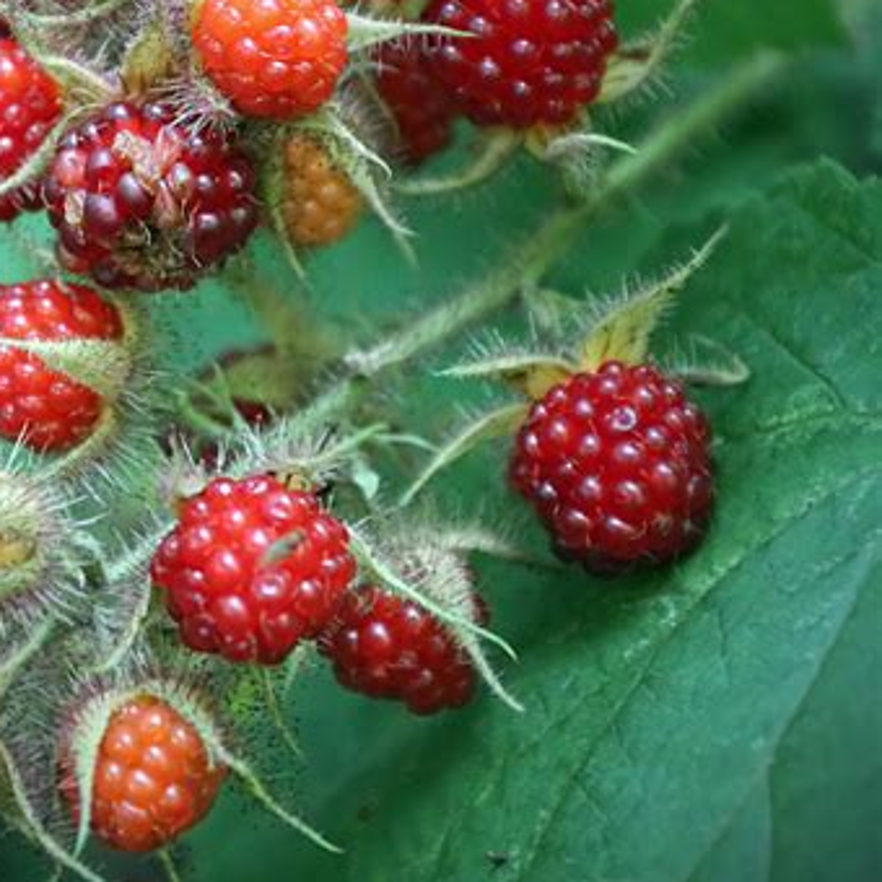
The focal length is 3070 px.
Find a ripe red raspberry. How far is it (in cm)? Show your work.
Location: (616, 468)
Edges: (574, 374), (660, 561)
Span in pixels = sqrt((660 - 574)**2 + (561 - 374)**2) = 206 px
True span ~ 1.1 cm
Depth = focal length * true span / span in pixels = 3070 * 1.1 / 206 = 16.4 cm
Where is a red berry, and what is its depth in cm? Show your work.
Location: (149, 198)
Edges: (45, 190), (258, 208)
Span in pixels = sqrt((258 - 45)**2 + (208 - 190)**2) = 214 px
True span ~ 1.2 cm
Depth = focal length * true span / span in pixels = 3070 * 1.2 / 214 = 17.2 cm
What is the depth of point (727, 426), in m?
0.178
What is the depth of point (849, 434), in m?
0.170
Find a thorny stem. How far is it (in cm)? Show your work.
Location: (543, 239)
Edges: (309, 416), (782, 58)
Span in pixels = sqrt((782 - 309)**2 + (416 - 58)**2) = 593 px
True span ~ 3.6 cm
Depth = focal length * true span / span in pixels = 3070 * 3.6 / 593 = 18.6 cm
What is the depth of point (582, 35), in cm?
17.7
